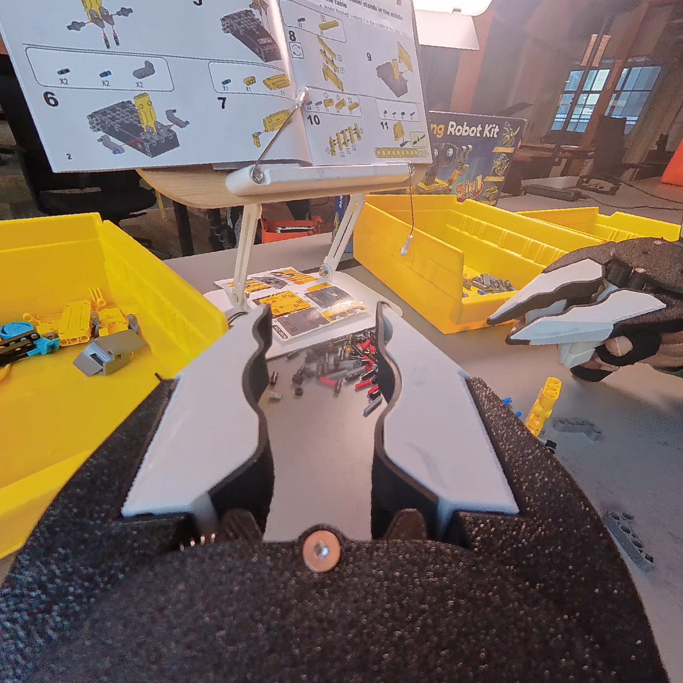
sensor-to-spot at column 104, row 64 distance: 18.9 centimeters
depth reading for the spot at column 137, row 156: 20.3 centimeters
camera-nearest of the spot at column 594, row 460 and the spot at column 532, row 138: The spot at column 594, row 460
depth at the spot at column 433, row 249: 36.8 centimeters
